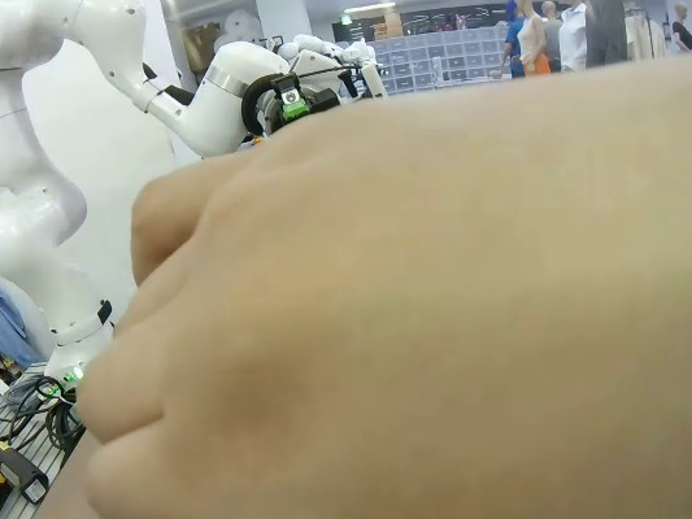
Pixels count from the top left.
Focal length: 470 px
closest to lens, the spot at [568, 244] or the spot at [679, 24] ... spot at [568, 244]
the spot at [549, 459] to the spot at [169, 91] straight line (millimeters) ... 725
the spot at [169, 91] range from camera (millimeters) ... 658
the spot at [78, 422] z distance from camera (millimeters) ... 686
the spot at [73, 280] depth estimate (millimeters) ... 715
the spot at [549, 459] camera depth (millimeters) ... 63
estimated depth of the spot at [625, 209] (millimeters) ... 66
point-to-point distance the spot at [625, 209]–the spot at [78, 422] (millimeters) ... 846
